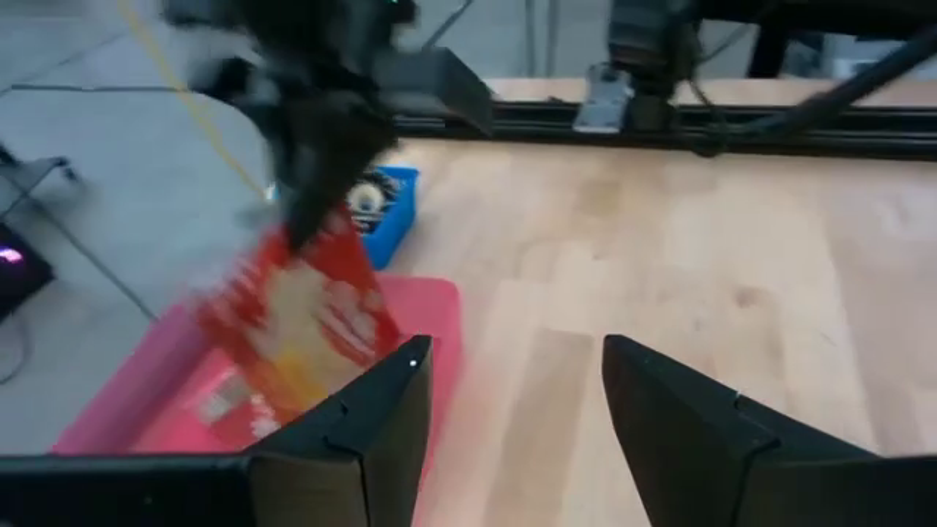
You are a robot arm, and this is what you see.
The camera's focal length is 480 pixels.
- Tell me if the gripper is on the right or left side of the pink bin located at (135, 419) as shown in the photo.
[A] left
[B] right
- B
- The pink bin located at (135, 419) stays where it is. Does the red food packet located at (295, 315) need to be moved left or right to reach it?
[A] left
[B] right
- A
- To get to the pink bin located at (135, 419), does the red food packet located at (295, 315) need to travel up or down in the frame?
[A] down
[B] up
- A
